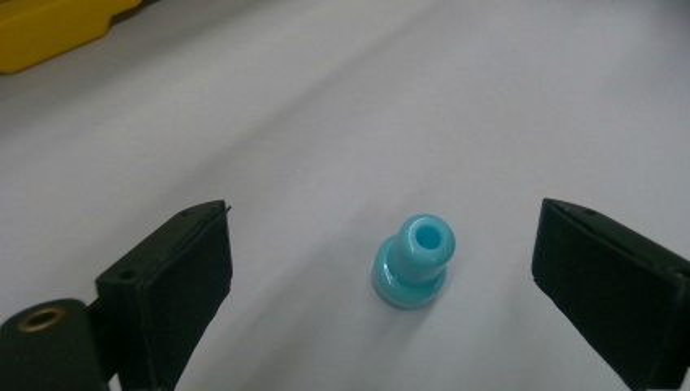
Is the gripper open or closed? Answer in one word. Open
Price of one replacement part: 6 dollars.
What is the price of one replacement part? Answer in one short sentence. One replacement part costs 6 dollars.
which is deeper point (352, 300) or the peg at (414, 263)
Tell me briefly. point (352, 300)
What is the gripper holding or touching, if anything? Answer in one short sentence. The gripper isn't holding or touching anything.
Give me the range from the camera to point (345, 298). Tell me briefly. Approximately 0.133 m.
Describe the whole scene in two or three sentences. A small, shiny light-blue piece with a rounded top and a hole in it stands on a plain white or pale grey surface. Two black gripper jaws come in from the left and right edges of the view. Part of a yellow object shows in the top left corner.
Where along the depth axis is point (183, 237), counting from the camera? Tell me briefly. Roughly 0.071 m from the viewpoint.
